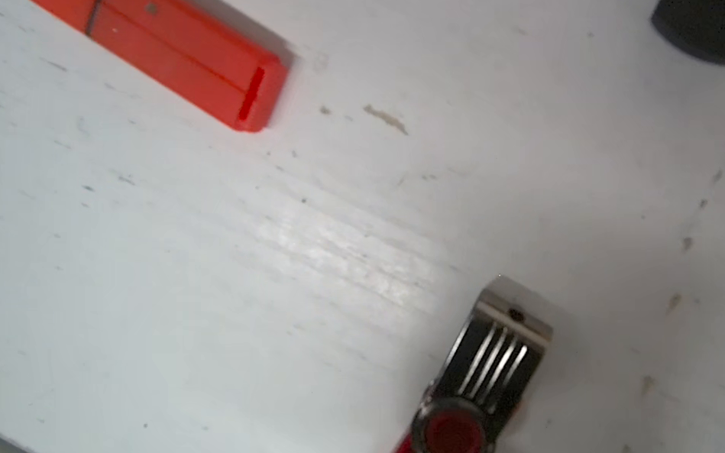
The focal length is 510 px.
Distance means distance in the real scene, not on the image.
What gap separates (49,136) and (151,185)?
26 mm

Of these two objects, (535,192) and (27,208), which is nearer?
(535,192)

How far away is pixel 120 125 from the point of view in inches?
5.05

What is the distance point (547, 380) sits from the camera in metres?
0.107

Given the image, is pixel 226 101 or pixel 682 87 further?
pixel 226 101

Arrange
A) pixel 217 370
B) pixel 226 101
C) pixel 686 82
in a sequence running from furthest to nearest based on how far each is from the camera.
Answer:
pixel 217 370
pixel 226 101
pixel 686 82

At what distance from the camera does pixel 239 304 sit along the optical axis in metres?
0.127

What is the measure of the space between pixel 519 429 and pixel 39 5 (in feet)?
0.430

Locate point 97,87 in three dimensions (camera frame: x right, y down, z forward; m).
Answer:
(-0.056, -0.029, 0.128)

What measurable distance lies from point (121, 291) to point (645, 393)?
12.3 centimetres

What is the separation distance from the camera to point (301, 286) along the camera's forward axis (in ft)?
0.398

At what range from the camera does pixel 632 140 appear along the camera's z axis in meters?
0.093

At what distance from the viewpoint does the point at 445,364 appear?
107 mm

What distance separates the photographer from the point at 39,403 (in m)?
0.152

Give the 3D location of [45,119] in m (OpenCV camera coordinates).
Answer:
(-0.069, -0.022, 0.134)

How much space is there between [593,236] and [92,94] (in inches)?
4.46

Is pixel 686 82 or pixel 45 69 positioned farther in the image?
pixel 45 69

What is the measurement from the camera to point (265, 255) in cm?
12.3

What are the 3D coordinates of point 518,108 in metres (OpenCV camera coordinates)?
(0.031, -0.022, 0.099)

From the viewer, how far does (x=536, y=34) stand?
95mm

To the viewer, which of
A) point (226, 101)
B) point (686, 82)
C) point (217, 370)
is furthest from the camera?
point (217, 370)

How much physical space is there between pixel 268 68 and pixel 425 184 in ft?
0.123

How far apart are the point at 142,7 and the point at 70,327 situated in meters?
0.075
